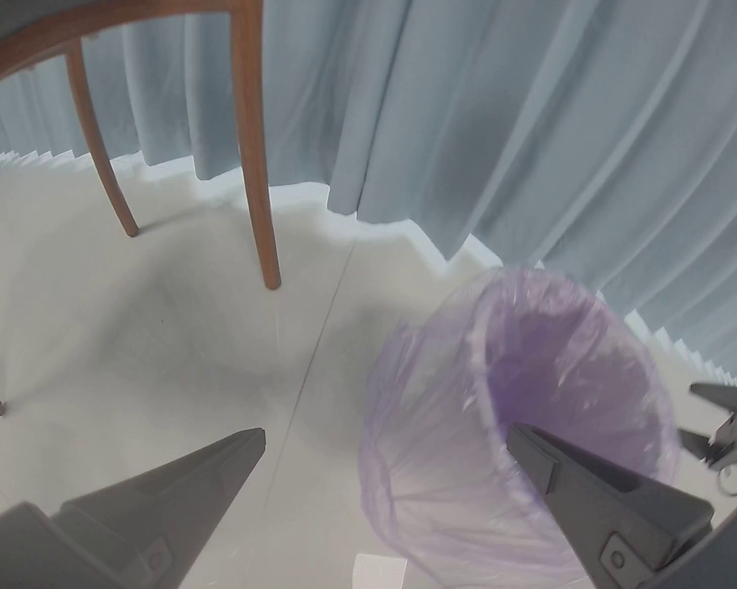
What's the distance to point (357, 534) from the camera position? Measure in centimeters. That's 23.9 cm.
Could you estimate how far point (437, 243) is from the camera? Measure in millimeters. It's roughly 523 mm from the lens.
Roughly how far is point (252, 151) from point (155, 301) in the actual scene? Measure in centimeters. Approximately 29.8 cm.
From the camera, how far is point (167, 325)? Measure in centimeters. 34.1 cm, roughly.
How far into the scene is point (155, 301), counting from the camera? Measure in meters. It's roughly 0.357 m from the lens.
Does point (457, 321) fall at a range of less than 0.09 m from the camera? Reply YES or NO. NO
